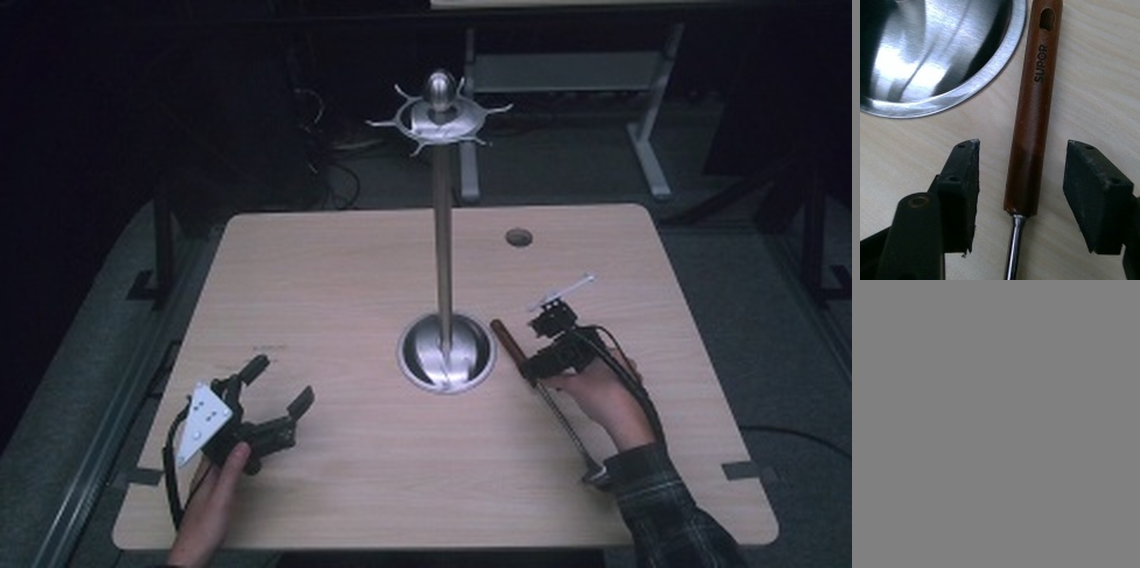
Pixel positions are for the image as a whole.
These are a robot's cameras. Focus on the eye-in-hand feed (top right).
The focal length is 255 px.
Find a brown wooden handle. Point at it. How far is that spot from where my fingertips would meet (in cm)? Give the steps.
Where the fingertips would meet: pixel (1017, 154), depth ≈ 11.2 cm
Brown wooden handle: pixel (1033, 117), depth ≈ 13.1 cm
Ahead = object depth − fingertip depth = 13.1 − 11.2 = 1.9 cm
Right of the fingertips ≈ 1.0 cm
Down from the fingertips ≈ -1.8 cm
Distance = √(ahead² + right² + down²) = √(1.9² + 1.0² + (-1.8)²) = 2.8 cm
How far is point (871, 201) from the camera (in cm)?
15.1
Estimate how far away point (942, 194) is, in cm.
7.1
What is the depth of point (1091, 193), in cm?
7.8
